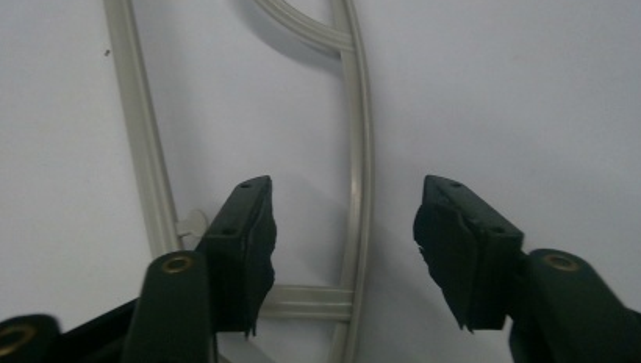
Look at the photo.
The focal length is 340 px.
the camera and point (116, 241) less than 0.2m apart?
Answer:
yes
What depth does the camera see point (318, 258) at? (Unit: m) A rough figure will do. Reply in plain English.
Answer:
0.13m or so.
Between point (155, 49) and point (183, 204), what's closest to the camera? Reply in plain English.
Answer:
point (183, 204)
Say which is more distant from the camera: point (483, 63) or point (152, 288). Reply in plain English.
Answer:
Point (483, 63) lies farther out.
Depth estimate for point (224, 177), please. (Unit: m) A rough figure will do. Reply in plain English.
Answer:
Maybe 0.14m.
